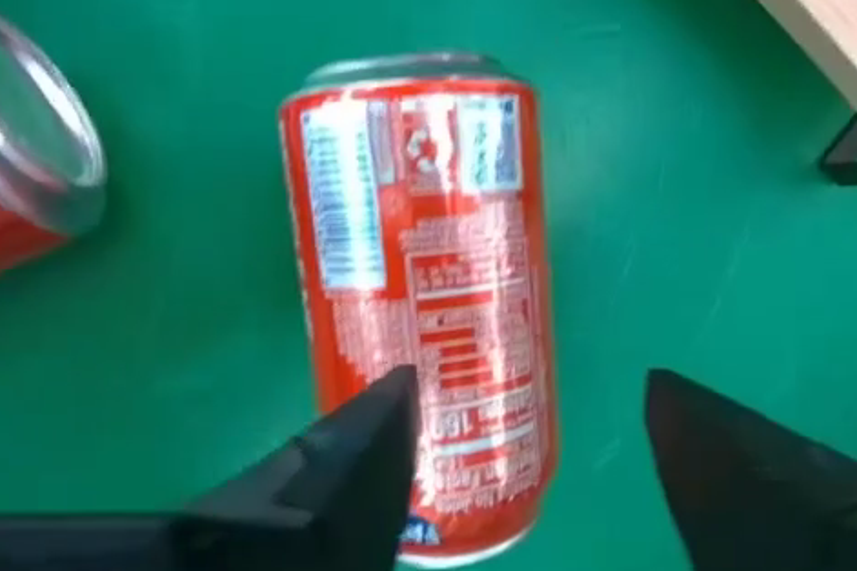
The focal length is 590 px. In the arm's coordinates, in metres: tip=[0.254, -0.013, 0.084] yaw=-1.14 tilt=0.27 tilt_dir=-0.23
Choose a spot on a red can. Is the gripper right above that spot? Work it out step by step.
Red can: at (421, 302)
Where the gripper would land: (514, 368)
Offset right in the picture ≈ -0.021 m
Offset up in the picture ≈ 0.015 m
Picture right, in the arm's axes = (cos(yaw), sin(yaw)) = (cos(-1.14), sin(-1.14)) = (0.418, -0.909)
Picture up, in the arm's axes = (-sin(yaw), cos(yaw)) = (0.909, 0.418)
Move = offset right × picture right + offset up × picture up = -0.021 × (0.418, -0.909) + 0.015 × (0.909, 0.418) = (0.005, 0.025) m
Goal = tip + move = (0.254, -0.013) + (0.005, 0.025) = (0.259, 0.012) m
Length of the move = √(0.005² + 0.025²) = 0.025 m
Lined up (within 0.02 m)? 0.025 ≥ 0.02, so no
